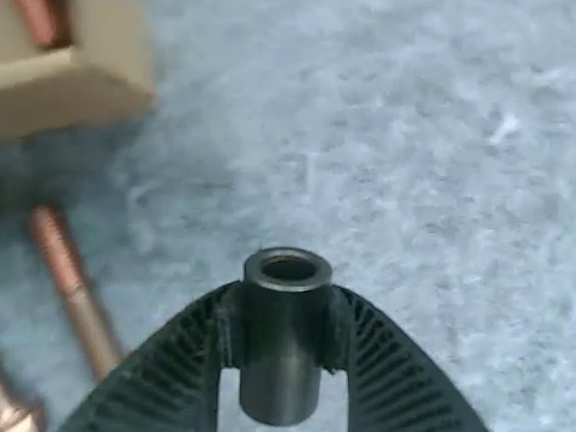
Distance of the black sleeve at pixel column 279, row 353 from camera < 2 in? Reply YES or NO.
NO

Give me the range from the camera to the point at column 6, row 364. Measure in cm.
Roughly 17.3 cm.

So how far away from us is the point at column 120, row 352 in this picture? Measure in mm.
Maybe 168 mm.

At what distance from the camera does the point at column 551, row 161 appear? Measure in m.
Approximately 0.156 m.

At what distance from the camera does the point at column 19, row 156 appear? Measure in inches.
It's about 6.6 in away.

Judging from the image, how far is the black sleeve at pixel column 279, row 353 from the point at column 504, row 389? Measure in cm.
approx 8.5 cm

